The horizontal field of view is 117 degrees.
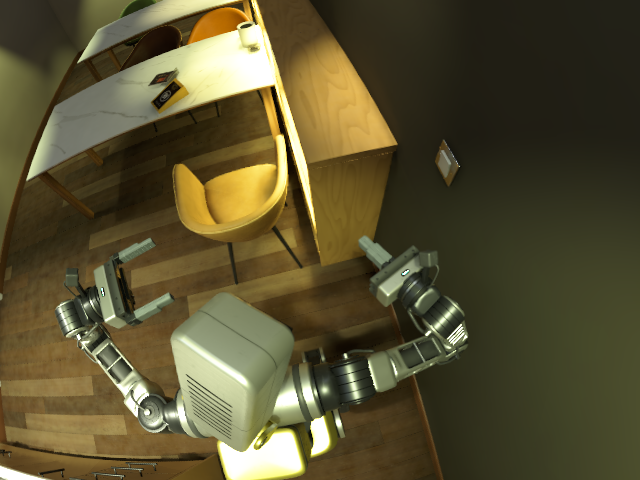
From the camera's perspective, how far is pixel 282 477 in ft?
1.61

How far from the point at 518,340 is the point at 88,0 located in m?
6.08

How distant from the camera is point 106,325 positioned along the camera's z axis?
1764 mm

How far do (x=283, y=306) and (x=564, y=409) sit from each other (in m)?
1.54

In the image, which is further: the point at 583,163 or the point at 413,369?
the point at 413,369

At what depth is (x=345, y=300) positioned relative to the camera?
1.78 metres

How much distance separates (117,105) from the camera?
1.59 m

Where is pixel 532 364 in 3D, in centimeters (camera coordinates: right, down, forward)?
(43.9, 25.7, 50.5)

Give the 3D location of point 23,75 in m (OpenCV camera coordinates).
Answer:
(-3.820, -2.120, 2.300)

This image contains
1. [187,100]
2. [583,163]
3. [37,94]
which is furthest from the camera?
[37,94]

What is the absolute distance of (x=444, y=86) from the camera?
605mm

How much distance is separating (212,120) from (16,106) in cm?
282.7

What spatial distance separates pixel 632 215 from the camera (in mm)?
243

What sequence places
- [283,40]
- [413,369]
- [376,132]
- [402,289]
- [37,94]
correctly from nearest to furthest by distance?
1. [402,289]
2. [413,369]
3. [376,132]
4. [283,40]
5. [37,94]

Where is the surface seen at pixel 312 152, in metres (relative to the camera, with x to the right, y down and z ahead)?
(-0.025, -0.286, 0.995)

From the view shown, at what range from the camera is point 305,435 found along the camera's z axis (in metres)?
0.62

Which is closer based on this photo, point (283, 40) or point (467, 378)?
point (467, 378)

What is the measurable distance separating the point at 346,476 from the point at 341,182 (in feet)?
4.98

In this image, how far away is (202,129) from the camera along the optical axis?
243.1cm

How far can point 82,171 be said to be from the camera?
238.1 cm

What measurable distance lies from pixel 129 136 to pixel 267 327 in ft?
9.84

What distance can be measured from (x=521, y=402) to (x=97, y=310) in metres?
0.90

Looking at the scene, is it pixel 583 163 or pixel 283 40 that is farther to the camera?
pixel 283 40
